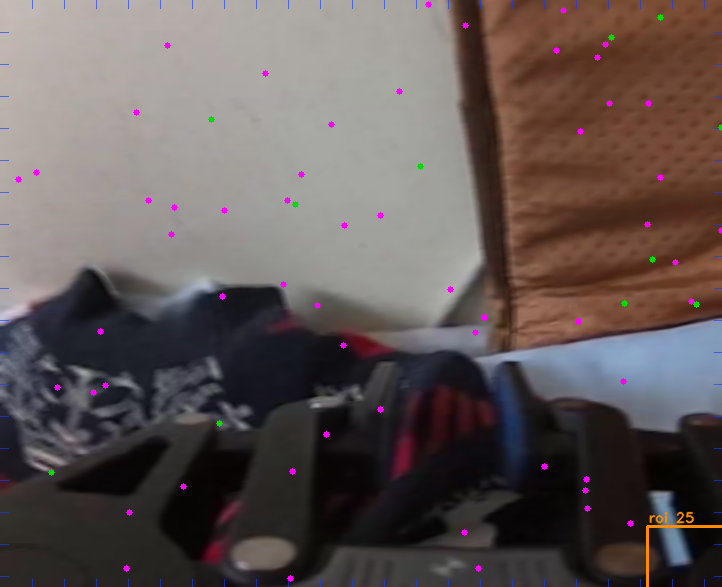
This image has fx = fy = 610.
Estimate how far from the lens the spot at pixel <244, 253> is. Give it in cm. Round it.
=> Roughly 32 cm
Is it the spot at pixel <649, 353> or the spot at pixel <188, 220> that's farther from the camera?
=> The spot at pixel <188, 220>
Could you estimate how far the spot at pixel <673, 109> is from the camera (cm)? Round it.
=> Roughly 18 cm
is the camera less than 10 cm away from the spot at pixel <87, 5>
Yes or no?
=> No
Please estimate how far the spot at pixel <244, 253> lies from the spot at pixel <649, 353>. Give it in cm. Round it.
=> Roughly 21 cm
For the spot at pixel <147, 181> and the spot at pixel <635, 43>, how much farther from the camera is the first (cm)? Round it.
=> Roughly 13 cm
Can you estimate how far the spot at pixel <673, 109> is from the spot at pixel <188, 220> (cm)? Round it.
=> Roughly 24 cm
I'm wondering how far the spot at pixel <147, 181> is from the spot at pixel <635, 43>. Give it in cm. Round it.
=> Roughly 24 cm
